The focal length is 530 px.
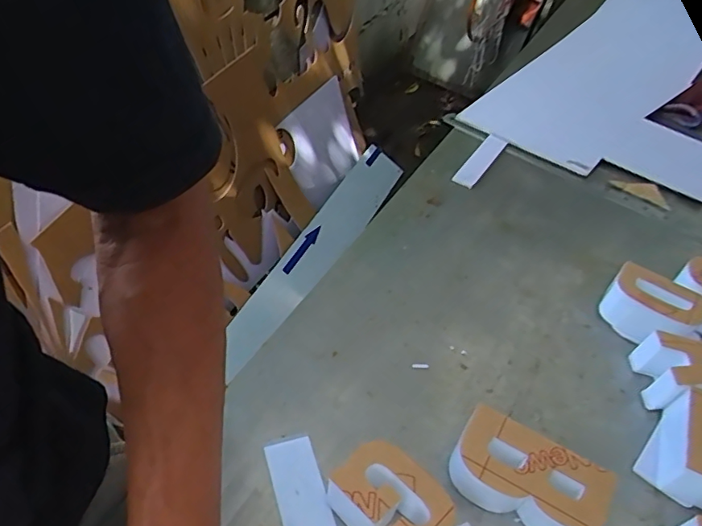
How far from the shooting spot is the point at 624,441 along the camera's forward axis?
0.464 metres

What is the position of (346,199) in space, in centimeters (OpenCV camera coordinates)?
(-1.8, -21.1, 179.2)

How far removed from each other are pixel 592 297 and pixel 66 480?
529 millimetres

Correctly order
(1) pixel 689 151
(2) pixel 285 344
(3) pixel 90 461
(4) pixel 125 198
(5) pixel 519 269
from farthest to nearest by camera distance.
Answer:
(1) pixel 689 151, (5) pixel 519 269, (2) pixel 285 344, (3) pixel 90 461, (4) pixel 125 198

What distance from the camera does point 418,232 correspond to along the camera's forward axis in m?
0.646

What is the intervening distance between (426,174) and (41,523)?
58.2 centimetres

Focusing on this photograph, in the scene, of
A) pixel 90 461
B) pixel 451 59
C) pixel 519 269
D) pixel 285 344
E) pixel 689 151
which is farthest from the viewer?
pixel 451 59

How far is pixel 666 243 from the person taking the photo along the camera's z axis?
734 mm

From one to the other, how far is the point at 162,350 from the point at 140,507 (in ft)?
0.285

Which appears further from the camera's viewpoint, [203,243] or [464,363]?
[464,363]

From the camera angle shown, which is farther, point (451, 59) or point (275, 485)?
point (451, 59)

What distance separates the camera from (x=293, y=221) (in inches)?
62.36

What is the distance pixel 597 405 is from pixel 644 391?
0.050 meters

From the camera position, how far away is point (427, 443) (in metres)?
0.446

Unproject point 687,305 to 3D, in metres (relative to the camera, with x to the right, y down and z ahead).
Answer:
(0.323, 0.042, 0.532)

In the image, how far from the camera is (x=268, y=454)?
42.2 centimetres

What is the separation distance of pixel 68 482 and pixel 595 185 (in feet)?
2.311

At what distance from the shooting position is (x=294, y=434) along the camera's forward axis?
43.8 cm

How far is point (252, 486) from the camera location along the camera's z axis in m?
0.403

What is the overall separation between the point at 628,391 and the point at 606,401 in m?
0.028

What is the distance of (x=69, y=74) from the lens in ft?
0.732

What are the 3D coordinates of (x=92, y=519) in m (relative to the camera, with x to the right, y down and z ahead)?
(-0.195, 0.193, 0.379)

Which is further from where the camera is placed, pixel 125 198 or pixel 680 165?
pixel 680 165
